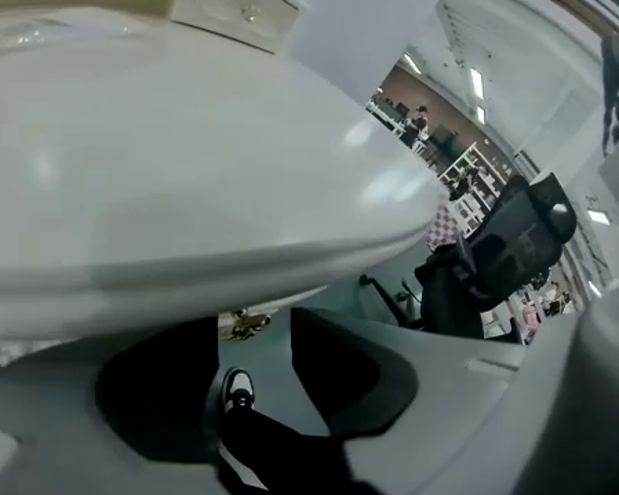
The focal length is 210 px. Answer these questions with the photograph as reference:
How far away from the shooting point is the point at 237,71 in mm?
113

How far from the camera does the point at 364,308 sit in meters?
1.293

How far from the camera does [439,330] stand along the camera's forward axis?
2.551 ft

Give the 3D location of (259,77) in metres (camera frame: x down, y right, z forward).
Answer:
(-0.130, -0.033, 0.124)

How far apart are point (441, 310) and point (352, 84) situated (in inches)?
35.55

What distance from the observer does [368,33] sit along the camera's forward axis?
1.384 feet

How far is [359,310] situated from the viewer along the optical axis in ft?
4.138

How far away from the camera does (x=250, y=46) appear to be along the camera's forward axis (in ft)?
0.662

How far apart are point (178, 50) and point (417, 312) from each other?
4.882 feet

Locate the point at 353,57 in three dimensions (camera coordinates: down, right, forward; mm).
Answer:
(-557, 166, 478)

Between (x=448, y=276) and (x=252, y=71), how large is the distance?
1032 millimetres

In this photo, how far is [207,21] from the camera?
0.141 m

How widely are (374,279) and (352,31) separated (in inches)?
48.73

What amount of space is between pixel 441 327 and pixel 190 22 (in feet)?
3.585

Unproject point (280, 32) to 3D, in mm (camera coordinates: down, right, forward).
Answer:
(-312, -25, 206)

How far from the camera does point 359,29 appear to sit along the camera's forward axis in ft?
1.297

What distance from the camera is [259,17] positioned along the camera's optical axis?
0.166 meters
